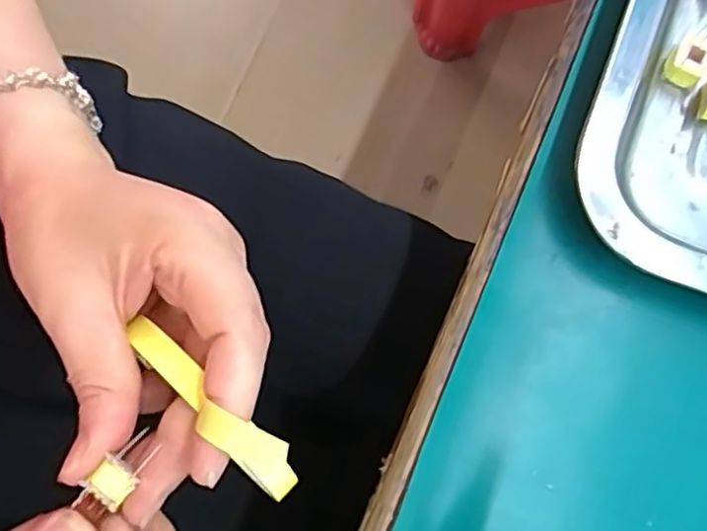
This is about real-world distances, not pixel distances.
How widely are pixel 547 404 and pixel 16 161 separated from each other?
8.11 inches

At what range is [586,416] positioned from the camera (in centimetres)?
22.4

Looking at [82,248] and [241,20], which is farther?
[241,20]

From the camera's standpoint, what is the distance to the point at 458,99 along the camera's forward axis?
3.301ft

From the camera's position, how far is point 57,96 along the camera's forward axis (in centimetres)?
26.1

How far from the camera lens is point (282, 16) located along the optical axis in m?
1.025

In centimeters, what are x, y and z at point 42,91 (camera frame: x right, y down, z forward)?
(-11.8, -6.6, 25.6)

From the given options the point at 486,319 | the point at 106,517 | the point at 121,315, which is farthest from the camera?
the point at 486,319

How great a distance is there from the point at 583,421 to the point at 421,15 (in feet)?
2.937

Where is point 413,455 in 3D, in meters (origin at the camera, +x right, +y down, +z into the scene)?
(0.021, 0.066, 0.231)

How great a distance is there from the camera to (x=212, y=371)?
0.634ft

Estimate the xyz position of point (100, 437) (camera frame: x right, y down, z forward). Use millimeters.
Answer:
(-75, 51, 200)

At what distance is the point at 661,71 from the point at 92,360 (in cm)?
22.6

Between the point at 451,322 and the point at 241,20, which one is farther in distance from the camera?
the point at 241,20

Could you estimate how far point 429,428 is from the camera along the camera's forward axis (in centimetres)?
23.1

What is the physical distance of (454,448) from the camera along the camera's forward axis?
22.8 centimetres

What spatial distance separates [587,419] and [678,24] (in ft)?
0.509

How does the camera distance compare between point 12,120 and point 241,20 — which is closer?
point 12,120

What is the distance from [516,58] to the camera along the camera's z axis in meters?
1.006

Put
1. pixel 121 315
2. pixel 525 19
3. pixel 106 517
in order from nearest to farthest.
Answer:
1. pixel 106 517
2. pixel 121 315
3. pixel 525 19

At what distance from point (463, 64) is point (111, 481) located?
939mm

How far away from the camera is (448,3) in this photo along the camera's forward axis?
0.942 meters

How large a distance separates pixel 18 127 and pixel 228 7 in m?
0.851
